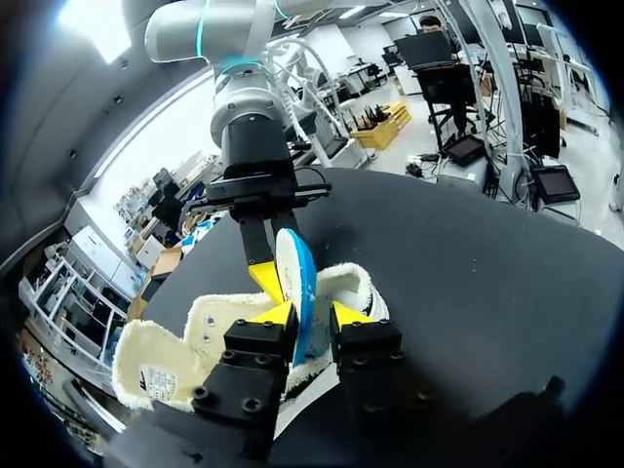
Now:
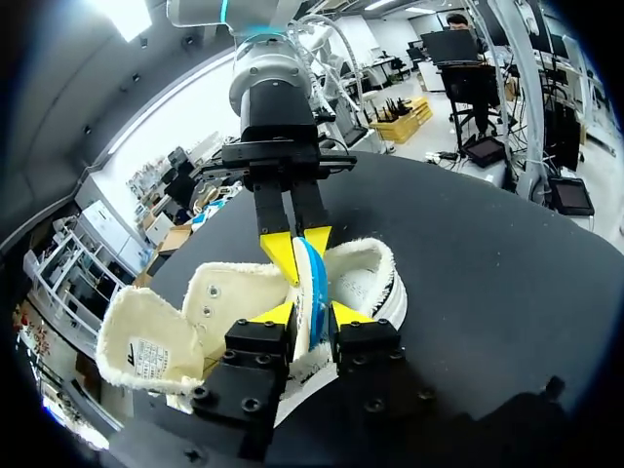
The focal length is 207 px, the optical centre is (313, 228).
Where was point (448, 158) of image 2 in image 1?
[429, 160]
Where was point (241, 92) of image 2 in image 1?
[221, 127]
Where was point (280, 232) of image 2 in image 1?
[265, 262]
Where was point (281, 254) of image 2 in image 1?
[268, 282]
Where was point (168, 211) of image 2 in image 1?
[157, 233]
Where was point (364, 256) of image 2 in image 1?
[345, 279]
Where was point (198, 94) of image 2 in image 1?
[179, 113]
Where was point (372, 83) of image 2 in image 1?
[350, 91]
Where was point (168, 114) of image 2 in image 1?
[150, 136]
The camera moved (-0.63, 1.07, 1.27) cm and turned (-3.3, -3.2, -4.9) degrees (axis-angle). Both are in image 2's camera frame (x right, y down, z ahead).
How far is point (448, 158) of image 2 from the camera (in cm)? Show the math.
Match in image 1: (429, 160)
Lens distortion: too large to triangulate
Depth by eye: about 137.8 cm
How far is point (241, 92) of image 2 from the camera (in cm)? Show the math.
Match in image 1: (221, 127)
Lens distortion: too large to triangulate
Depth by eye: about 17.5 cm
